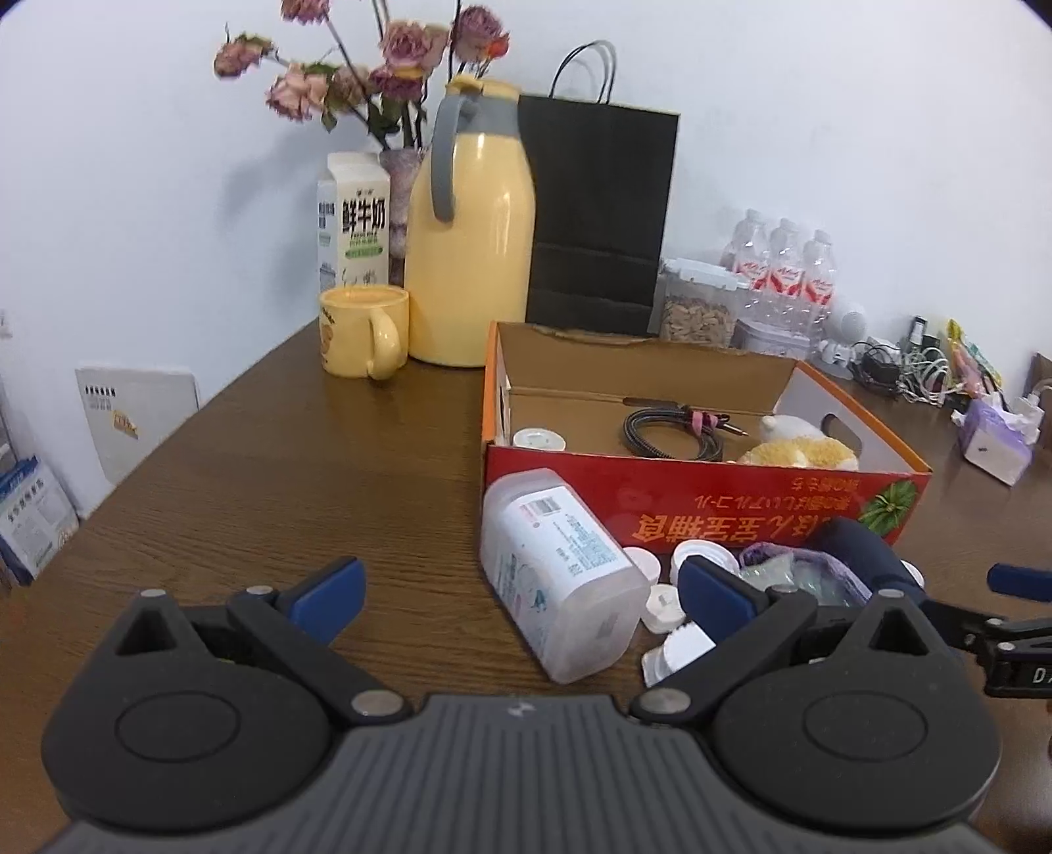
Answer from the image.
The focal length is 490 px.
Q: Which way should I slide the picture under the crop box to centre the mug, left or right?
A: Right.
Q: Dragging the mug to the right in the image: away from the centre or toward the centre?
A: Toward the centre.
